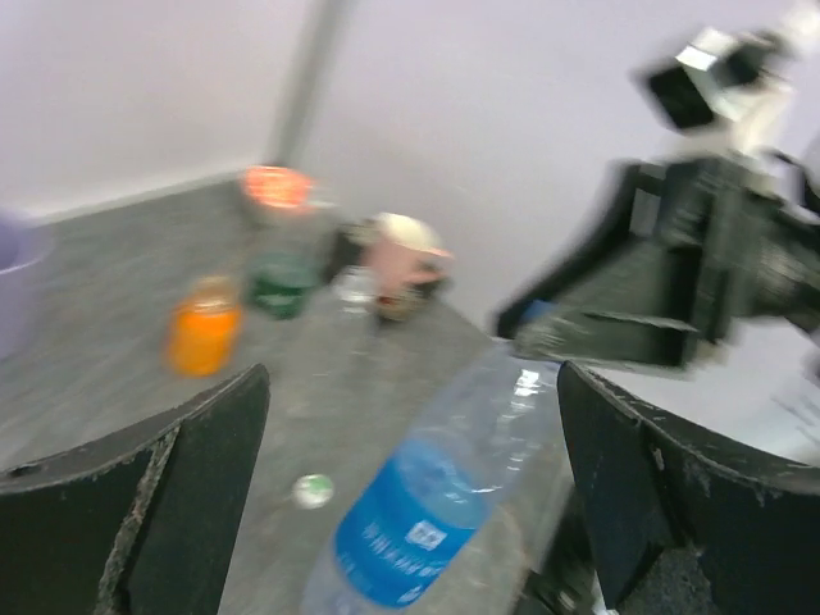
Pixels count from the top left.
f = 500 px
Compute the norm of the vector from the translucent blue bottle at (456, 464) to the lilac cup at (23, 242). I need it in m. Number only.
0.432
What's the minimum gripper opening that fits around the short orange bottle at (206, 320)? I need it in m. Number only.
0.067
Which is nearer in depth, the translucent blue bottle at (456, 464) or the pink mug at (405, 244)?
translucent blue bottle
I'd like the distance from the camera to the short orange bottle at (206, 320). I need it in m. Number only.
0.507
